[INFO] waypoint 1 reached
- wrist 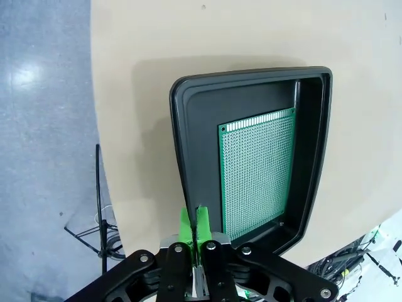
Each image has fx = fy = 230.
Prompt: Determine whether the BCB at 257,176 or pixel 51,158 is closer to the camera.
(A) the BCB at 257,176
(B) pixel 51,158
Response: A

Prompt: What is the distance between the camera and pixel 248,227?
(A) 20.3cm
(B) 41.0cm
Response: A

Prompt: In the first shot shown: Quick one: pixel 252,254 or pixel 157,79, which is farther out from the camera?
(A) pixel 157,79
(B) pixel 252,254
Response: A

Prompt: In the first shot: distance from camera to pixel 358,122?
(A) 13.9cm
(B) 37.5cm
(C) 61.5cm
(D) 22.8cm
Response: D

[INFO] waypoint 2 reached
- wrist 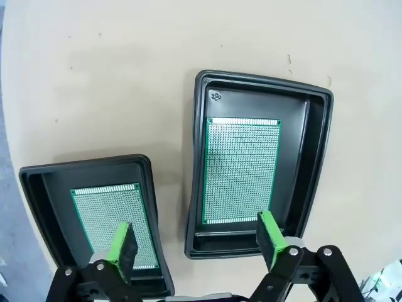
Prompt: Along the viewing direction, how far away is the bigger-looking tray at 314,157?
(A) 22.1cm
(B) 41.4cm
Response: A

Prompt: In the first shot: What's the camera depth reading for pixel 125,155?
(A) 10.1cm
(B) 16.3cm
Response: B

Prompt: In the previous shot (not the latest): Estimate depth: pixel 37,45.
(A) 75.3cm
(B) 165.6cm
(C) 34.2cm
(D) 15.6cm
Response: A

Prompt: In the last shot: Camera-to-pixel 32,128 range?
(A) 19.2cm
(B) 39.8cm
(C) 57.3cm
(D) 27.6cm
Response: A

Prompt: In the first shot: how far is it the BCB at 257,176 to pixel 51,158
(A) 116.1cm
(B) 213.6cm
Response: A

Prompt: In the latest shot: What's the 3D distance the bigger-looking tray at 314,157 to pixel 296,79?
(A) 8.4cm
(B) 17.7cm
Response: A

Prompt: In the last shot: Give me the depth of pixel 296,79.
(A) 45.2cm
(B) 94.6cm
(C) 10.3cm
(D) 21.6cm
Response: D

